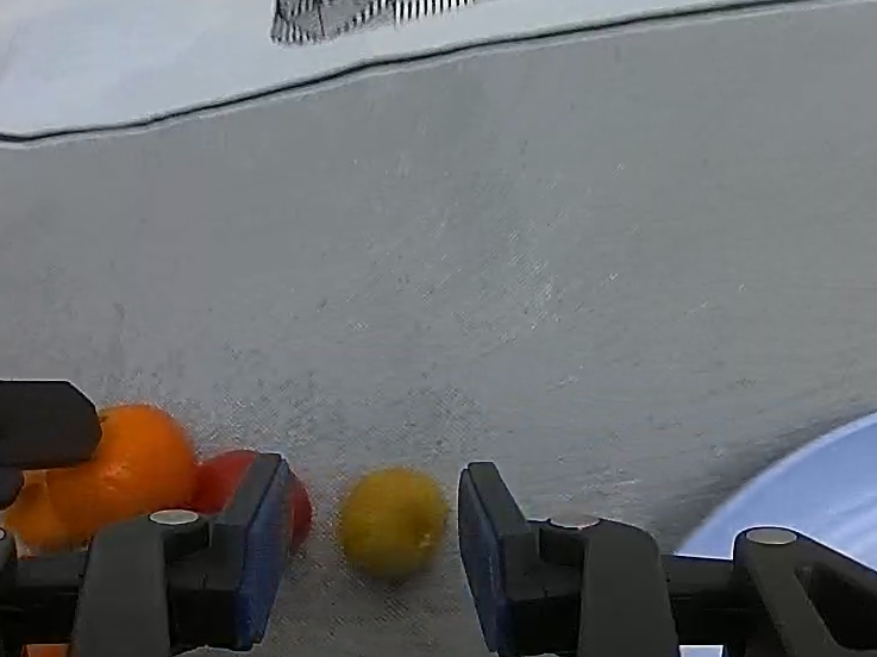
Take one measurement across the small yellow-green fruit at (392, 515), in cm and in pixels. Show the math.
True size: about 3.0 cm
Opposite edges: (378, 580), (404, 467)
Size in the image = sqrt((404 - 378)^2 + (580 - 467)^2) = 116 px
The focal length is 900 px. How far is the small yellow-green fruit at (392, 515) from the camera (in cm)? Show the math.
Distance = focal length * true size / size in the image = 900 * 3.0 / 116 = 23.3 cm
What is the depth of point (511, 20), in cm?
33.6
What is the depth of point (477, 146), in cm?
30.2
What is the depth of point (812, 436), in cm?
21.1
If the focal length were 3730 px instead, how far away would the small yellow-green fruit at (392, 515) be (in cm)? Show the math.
Distance = focal length * true size / size in the image = 3730 * 3.0 / 116 = 96.5 cm
